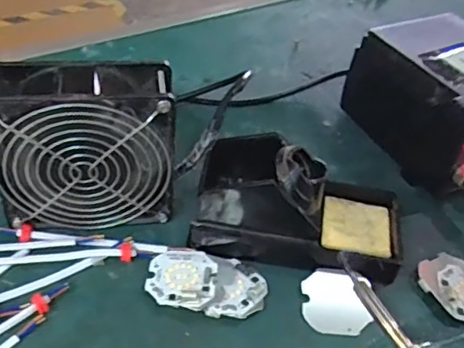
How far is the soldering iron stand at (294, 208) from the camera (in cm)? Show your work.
Edges: (198, 189), (399, 223)
True span ≈ 14.7 cm
Apparent span = √((399 − 198)² + (223 − 189)²) = 204 px
Focal length ≈ 550 px
Depth = focal length × true span / apparent span = 550 × 14.7 / 204 = 39.6 cm
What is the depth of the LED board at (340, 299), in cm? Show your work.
Edges: (302, 316), (372, 316)
True span ≈ 4.8 cm
Apparent span = 372 − 302 = 70 px
Depth = focal length × true span / apparent span = 550 × 4.8 / 70 = 37.7 cm
